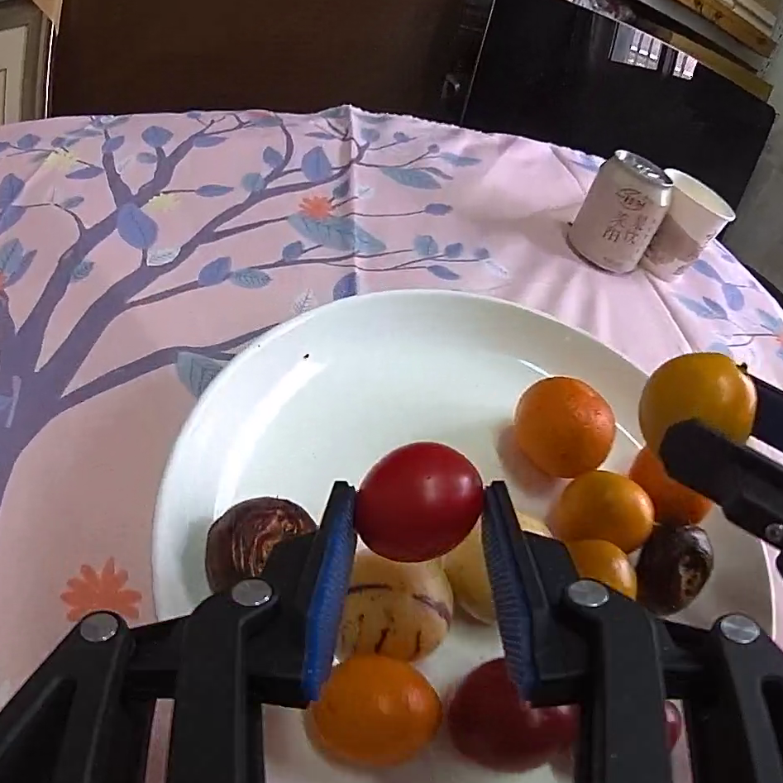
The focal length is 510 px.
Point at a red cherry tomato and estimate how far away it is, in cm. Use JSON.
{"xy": [417, 501], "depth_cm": 11.2}
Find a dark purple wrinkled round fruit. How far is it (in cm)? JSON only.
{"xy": [243, 535], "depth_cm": 14.4}
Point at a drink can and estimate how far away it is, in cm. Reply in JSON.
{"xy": [624, 207], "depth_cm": 35.5}
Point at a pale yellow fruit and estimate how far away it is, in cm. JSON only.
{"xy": [464, 565], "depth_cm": 15.7}
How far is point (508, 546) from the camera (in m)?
0.095
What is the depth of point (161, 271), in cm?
26.1
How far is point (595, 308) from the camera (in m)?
0.349
